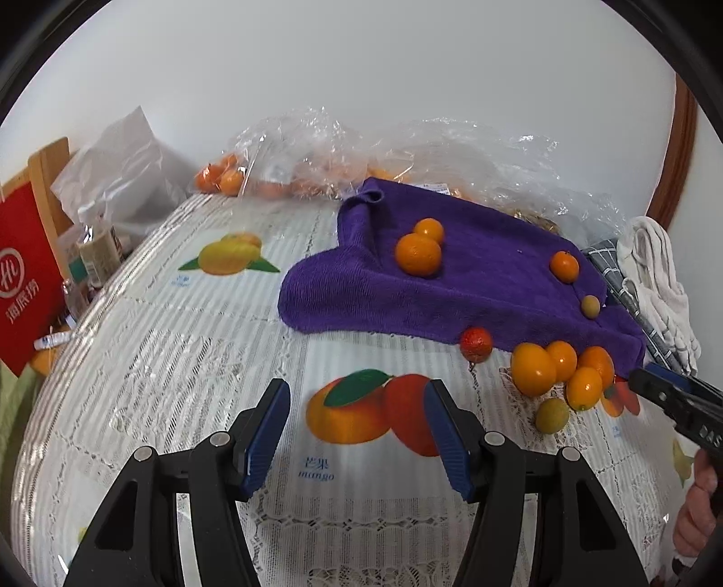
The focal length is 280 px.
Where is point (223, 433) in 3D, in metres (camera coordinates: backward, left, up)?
(-0.073, 0.041, -0.037)

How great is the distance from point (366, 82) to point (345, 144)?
0.140 m

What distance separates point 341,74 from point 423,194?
0.239 m

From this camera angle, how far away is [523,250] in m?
0.316

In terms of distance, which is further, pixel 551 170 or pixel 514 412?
pixel 551 170

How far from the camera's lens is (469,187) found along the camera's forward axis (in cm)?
33.3

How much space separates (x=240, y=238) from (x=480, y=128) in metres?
0.366

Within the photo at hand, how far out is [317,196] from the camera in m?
0.296

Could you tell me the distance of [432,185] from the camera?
32.9cm

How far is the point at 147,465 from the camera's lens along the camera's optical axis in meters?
0.053

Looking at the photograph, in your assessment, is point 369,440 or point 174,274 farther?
point 174,274

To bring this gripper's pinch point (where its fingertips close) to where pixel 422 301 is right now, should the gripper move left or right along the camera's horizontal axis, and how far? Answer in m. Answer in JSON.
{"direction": "right", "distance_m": 0.041}

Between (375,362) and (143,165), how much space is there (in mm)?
422

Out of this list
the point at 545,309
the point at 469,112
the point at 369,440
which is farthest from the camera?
the point at 469,112

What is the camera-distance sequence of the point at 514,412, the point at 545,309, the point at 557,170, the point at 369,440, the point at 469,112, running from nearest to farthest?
the point at 369,440
the point at 514,412
the point at 545,309
the point at 557,170
the point at 469,112

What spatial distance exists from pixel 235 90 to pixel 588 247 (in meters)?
0.682

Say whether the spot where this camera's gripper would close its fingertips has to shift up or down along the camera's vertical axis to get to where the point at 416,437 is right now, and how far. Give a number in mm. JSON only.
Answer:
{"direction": "down", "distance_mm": 31}

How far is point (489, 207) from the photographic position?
31.6 cm

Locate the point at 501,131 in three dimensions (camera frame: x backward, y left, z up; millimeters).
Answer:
(-312, -220, 277)

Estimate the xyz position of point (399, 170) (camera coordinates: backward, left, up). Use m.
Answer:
(-0.320, -0.055, 0.182)

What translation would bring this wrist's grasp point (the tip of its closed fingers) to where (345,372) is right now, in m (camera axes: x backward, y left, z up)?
(-0.027, 0.006, 0.001)

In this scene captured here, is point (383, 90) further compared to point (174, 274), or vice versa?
point (383, 90)

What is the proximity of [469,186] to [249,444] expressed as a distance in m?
0.386

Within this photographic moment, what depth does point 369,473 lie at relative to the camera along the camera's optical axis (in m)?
0.117

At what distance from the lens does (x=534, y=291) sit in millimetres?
252

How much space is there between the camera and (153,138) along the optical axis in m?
0.268

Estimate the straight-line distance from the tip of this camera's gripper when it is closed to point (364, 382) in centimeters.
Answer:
2.5
